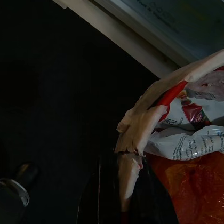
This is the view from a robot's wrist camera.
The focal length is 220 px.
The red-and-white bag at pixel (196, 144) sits 12 centimeters from the camera.
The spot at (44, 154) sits 70 centimeters from the camera.
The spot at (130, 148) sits 8 centimeters from the camera.
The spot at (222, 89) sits 14 centimeters from the camera.
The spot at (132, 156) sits 8 centimeters from the camera.
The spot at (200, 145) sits 12 centimeters from the camera.
